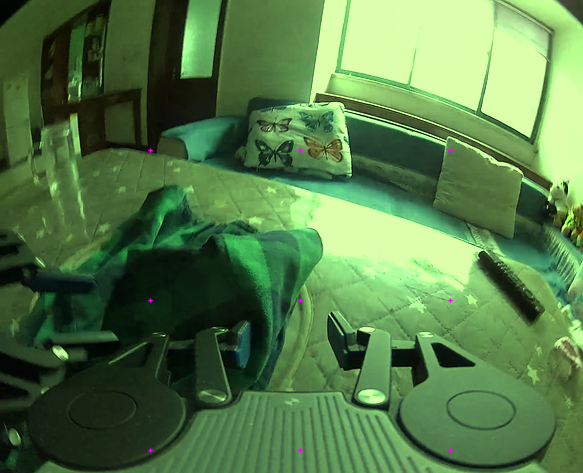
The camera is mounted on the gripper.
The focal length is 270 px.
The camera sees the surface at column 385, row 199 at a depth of 141 centimetres.
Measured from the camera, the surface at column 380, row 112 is 186 centimetres away.
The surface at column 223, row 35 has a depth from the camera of 159 centimetres.
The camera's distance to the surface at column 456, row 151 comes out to 136 centimetres.
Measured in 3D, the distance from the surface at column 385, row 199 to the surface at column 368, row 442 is 149 centimetres.
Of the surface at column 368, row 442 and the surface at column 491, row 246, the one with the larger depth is the surface at column 491, row 246.
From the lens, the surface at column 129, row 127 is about 233 centimetres away.
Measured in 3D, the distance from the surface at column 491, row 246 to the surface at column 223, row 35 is 238 centimetres.
